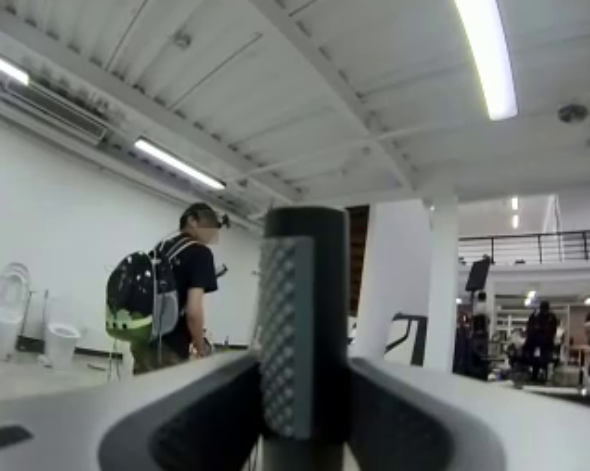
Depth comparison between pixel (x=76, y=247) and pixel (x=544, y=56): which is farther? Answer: pixel (x=76, y=247)
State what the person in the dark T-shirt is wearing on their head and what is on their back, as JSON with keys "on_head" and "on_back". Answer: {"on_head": "cap", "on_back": "backpack"}
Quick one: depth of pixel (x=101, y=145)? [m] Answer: 3.28
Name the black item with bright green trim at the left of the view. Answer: a backpack
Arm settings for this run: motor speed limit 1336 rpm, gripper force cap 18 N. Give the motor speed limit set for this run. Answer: 1336 rpm
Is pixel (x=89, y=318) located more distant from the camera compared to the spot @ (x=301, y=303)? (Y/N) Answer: Y.
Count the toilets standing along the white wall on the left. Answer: two
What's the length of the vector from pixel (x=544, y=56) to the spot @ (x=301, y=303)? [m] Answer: 2.23
